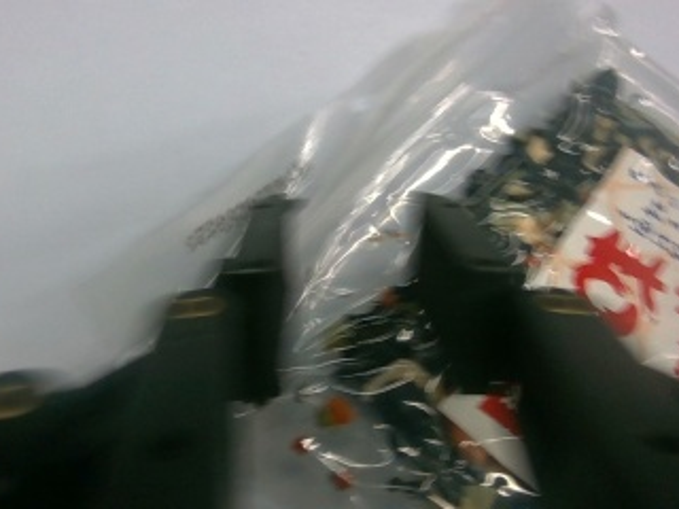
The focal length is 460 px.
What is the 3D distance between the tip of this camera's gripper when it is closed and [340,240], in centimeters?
0.3

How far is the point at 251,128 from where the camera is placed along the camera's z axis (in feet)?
0.420

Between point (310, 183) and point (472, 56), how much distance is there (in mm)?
78

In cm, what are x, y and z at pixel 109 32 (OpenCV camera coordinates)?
(-6.7, -6.5, 13.1)

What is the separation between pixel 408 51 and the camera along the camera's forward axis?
0.485ft

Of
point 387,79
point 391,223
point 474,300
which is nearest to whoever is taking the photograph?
point 474,300

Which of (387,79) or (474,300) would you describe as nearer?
(474,300)

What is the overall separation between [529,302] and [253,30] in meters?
0.115

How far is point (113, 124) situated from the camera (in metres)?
0.121

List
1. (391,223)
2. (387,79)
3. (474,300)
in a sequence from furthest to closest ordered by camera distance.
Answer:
1. (387,79)
2. (391,223)
3. (474,300)

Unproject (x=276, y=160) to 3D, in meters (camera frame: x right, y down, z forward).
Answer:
(-0.016, -0.025, 0.119)

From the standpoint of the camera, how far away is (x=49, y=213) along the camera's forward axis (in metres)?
0.108

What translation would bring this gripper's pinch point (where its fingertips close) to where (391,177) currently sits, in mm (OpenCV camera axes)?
(12, -15, 8)

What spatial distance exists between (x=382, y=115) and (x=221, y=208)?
51mm

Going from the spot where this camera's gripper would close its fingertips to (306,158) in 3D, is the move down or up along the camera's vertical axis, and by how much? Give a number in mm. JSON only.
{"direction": "up", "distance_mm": 19}

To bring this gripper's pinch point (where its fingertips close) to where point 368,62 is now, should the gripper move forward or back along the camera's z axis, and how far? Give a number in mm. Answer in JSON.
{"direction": "forward", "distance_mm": 37}

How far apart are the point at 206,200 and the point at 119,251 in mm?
25

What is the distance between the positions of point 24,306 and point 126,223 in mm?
29

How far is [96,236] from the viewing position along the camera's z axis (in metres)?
0.108

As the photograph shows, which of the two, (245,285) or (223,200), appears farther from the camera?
(223,200)

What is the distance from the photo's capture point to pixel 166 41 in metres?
0.134

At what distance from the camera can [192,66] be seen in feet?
0.433

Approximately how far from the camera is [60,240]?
0.106 metres

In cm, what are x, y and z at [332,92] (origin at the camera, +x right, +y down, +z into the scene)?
(-0.2, -4.9, 13.8)

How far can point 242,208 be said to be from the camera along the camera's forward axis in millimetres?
113
